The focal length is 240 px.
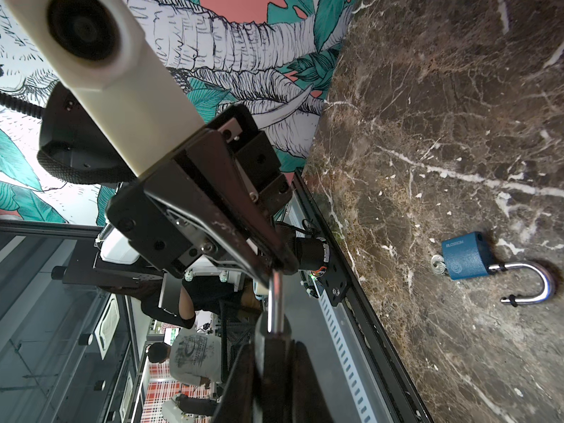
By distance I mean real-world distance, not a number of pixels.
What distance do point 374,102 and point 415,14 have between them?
110 mm

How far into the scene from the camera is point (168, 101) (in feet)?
0.41

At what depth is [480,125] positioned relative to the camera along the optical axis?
248 millimetres

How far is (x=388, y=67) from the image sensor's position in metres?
0.39

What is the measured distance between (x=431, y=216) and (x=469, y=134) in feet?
0.28

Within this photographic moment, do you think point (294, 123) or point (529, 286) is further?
point (294, 123)

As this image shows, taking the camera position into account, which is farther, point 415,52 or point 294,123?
point 294,123

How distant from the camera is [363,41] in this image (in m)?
0.46

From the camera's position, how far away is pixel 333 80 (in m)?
0.56

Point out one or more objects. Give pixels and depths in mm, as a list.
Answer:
- thin silver key (276, 296): 80 mm
- small dark padlock (467, 257): 230 mm

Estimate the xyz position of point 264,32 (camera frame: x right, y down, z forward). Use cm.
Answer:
(-4.3, -37.9, 54.7)

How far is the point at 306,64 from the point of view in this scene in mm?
599

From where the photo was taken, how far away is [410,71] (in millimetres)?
342

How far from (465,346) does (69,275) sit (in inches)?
39.78

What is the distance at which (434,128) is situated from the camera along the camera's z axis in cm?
29.6

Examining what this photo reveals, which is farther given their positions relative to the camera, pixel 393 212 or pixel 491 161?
pixel 393 212

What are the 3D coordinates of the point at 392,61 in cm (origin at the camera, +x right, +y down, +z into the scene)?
(16.7, -21.5, 38.0)

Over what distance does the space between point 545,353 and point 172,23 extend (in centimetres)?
71.4
